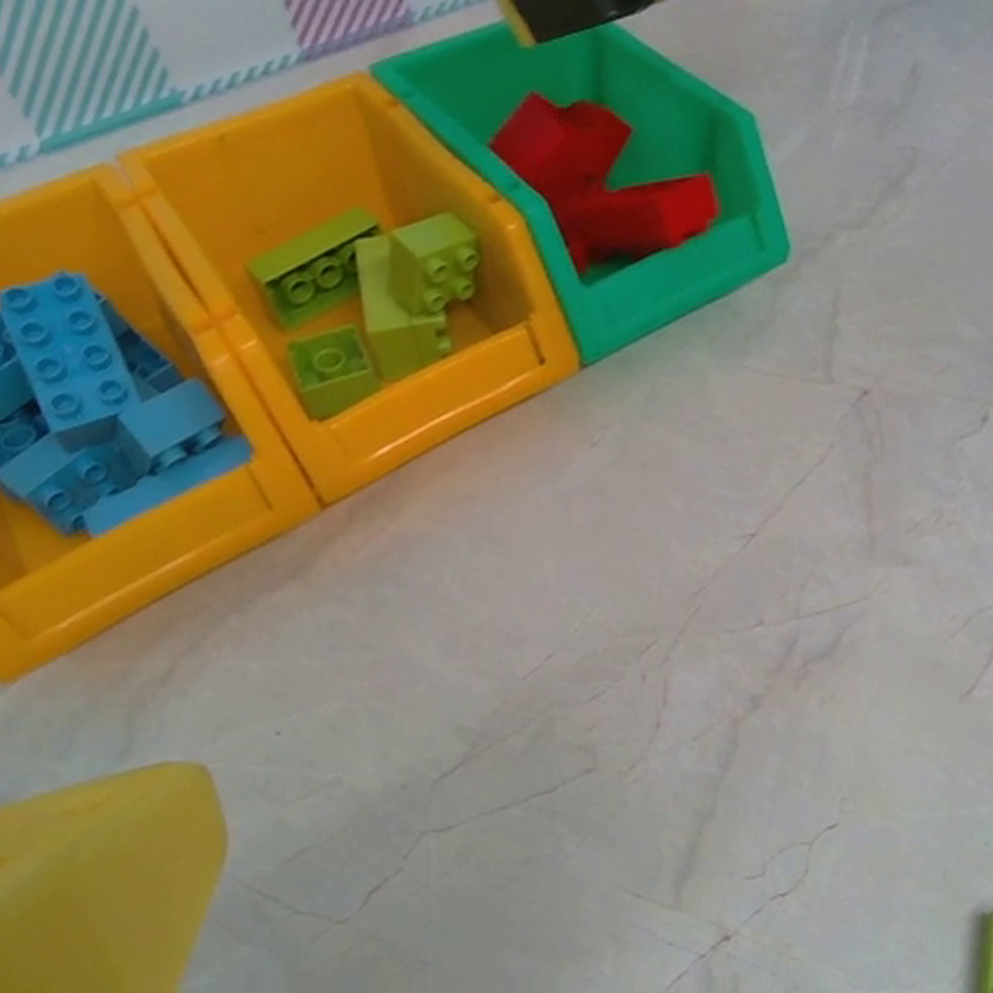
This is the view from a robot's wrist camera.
### Where along the depth axis is the green brick at x=307, y=278, counting from the camera? Answer in mm. No need to be exact. Say it as you would aloud.
Three hundred eighty-three millimetres

### Give me the depth of the blue brick at x=58, y=329. Answer in mm. No need to be exact. Say it as you would aloud.
Three hundred seven millimetres

### Longest side of the blue brick at x=58, y=329 — how long? Answer in mm. No need to be exact. Say it as you would aloud.
Sixty-seven millimetres

